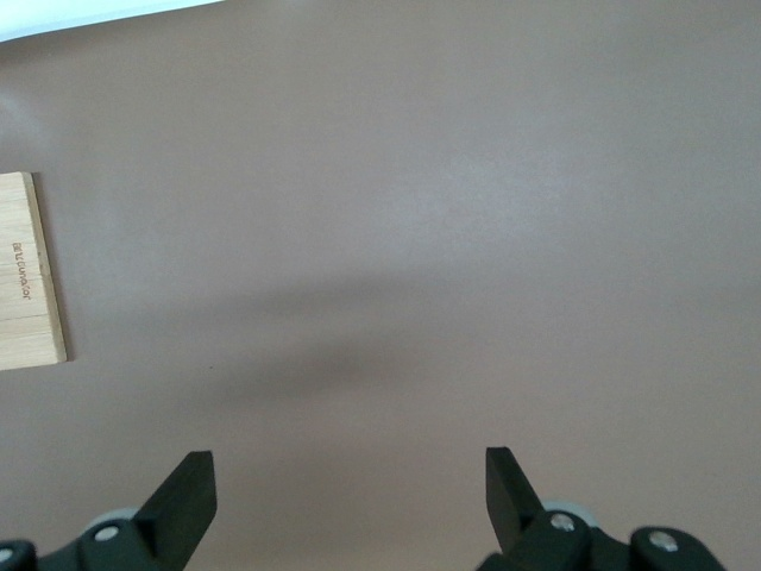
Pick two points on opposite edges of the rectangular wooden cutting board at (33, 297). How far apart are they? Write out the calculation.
Actual span ≈ 22.0 cm
Edge pixels: (33, 187), (33, 365)
Apparent span = 365 − 187 = 178 px
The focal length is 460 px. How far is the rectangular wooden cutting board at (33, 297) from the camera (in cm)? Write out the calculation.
Depth = focal length × actual span / apparent span = 460 × 22.0 / 178 = 56.9 cm
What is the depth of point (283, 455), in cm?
58.3
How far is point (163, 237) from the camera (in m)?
0.560
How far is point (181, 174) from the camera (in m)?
0.550
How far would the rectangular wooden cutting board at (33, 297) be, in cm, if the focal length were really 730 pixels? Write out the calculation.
Depth = focal length × actual span / apparent span = 730 × 22.0 / 178 = 90.2 cm
